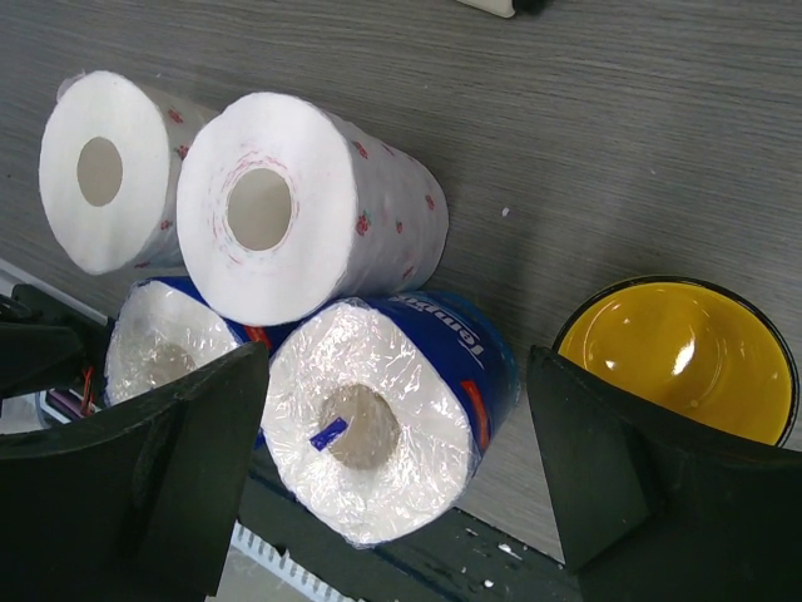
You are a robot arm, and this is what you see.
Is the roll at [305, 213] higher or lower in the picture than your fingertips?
higher
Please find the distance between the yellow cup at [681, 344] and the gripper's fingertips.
7.2 inches
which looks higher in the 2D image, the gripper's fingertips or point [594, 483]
the gripper's fingertips
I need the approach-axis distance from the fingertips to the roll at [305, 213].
3.4 inches
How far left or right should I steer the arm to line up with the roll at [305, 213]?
left by 1.6 inches
